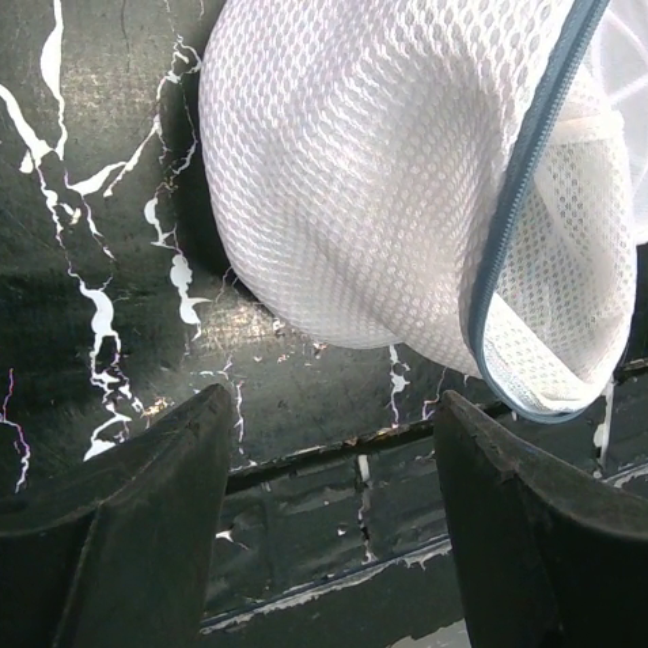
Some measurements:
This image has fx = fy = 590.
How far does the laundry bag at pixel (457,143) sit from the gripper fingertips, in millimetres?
69 mm.

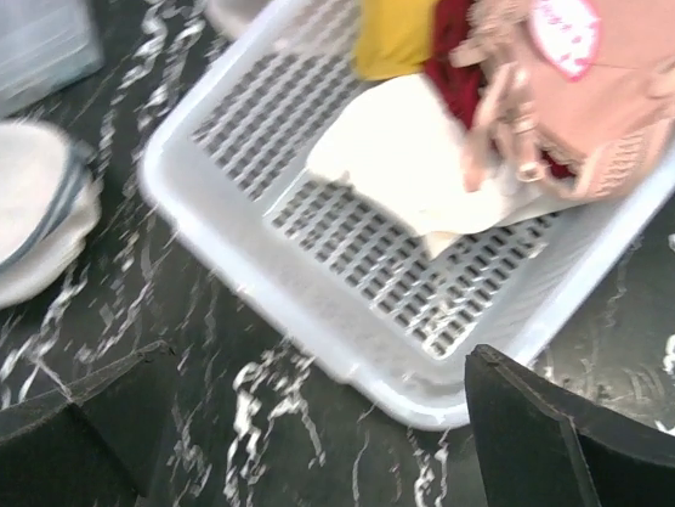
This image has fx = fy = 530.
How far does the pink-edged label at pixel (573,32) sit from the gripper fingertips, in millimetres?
279 mm.

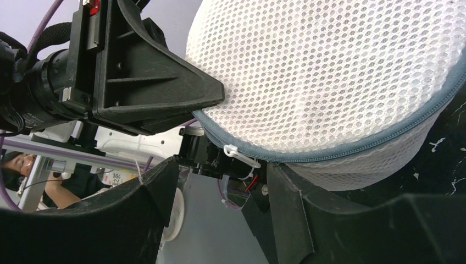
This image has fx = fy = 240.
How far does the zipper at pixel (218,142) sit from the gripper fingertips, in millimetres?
13 mm.

